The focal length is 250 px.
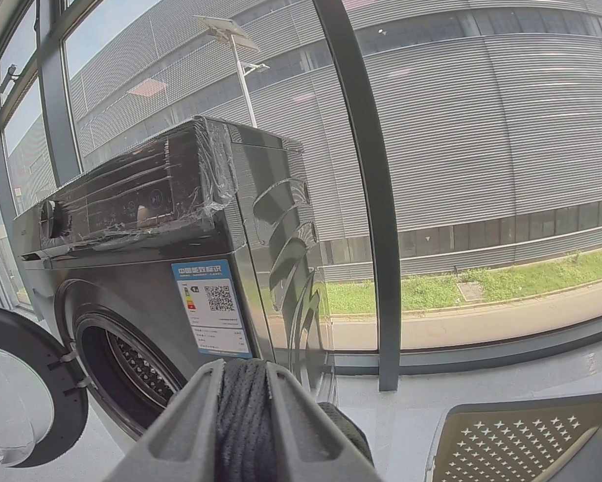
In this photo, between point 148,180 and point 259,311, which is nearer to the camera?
point 148,180

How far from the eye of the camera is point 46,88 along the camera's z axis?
2.698ft

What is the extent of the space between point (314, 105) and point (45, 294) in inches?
35.11

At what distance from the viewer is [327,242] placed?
871mm

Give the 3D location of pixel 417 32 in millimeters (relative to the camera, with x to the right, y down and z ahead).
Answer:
(381, -598, 611)

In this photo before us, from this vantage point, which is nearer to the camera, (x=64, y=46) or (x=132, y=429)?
(x=132, y=429)

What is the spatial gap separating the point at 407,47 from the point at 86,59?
158.4 cm

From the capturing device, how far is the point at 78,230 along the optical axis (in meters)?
0.25

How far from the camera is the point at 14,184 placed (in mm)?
1366

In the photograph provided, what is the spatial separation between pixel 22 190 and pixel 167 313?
2527mm

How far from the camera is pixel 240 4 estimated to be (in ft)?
2.27

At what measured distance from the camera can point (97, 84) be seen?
0.92m

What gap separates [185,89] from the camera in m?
0.83

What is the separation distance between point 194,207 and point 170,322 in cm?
15.3

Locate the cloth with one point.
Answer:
(243, 444)

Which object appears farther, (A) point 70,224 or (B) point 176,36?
(B) point 176,36

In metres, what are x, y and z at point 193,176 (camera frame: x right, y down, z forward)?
(-0.089, -0.055, 0.196)

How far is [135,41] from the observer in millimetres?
814
